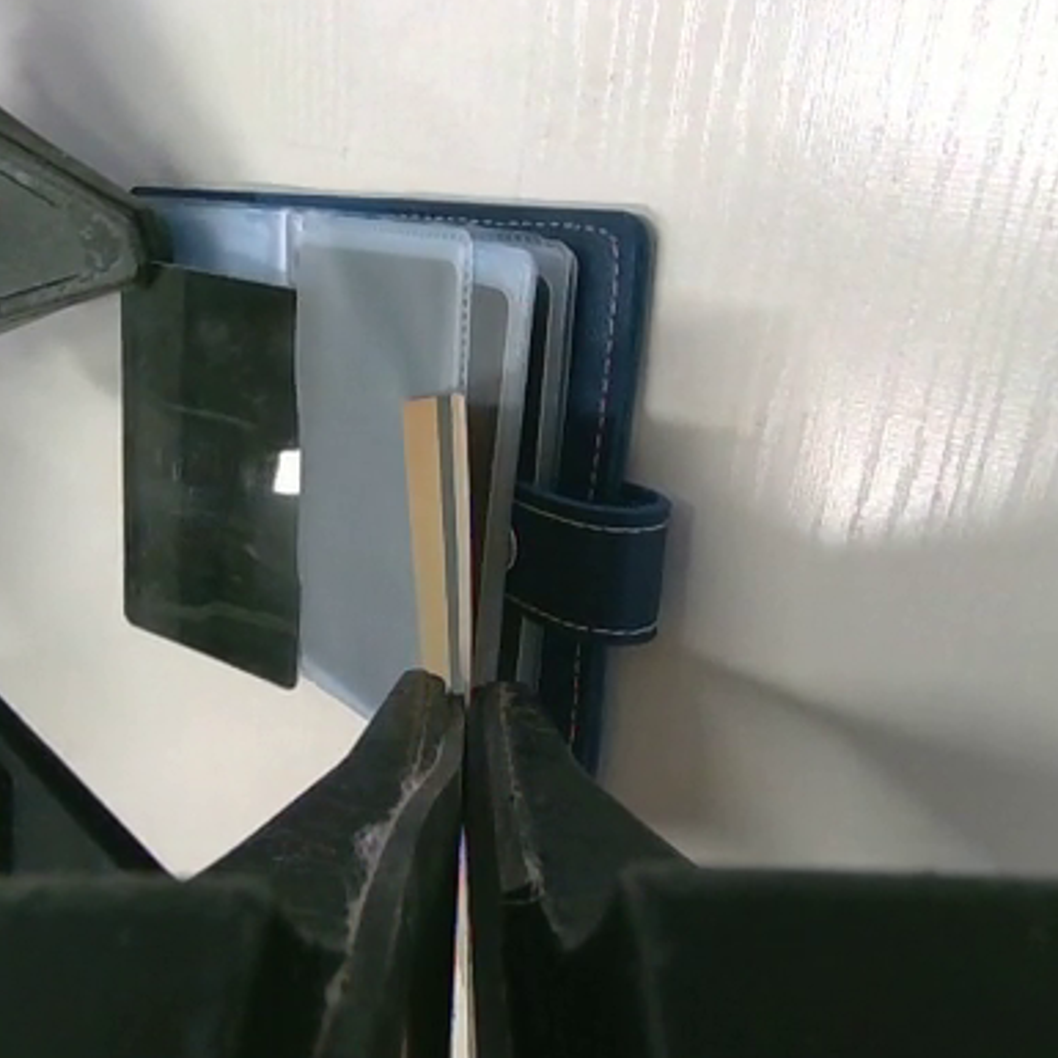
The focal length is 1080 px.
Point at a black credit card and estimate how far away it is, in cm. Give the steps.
Location: (212, 476)
Opposite edges: (207, 275), (212, 654)
Span in pixels = √((212 − 207)² + (654 − 275)²) = 379 px
True span ≈ 8.7 cm
Distance from the camera = focal length × true span / span in pixels = 1080 × 8.7 / 379 = 24.8 cm
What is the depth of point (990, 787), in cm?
14.1
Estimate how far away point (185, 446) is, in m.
0.248
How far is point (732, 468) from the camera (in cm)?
16.1
